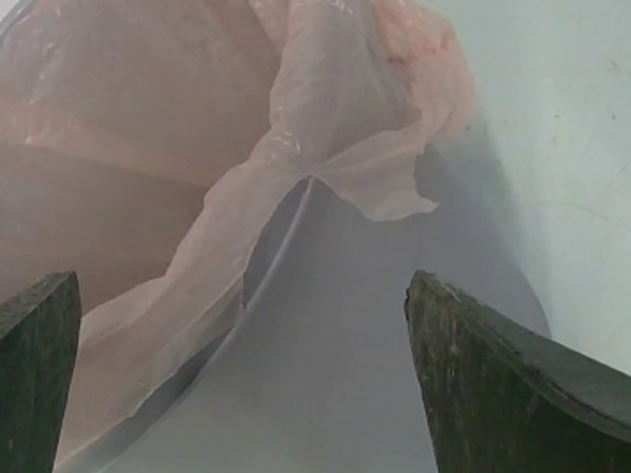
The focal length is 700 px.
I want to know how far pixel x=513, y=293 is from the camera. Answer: ~0.359 meters
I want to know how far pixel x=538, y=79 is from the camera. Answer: ~0.464 meters
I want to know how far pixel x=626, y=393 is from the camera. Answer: ~0.089 meters
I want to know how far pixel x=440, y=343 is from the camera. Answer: ~0.131 meters
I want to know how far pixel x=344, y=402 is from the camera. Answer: ~0.221 meters
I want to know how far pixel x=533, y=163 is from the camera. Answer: ~0.439 meters
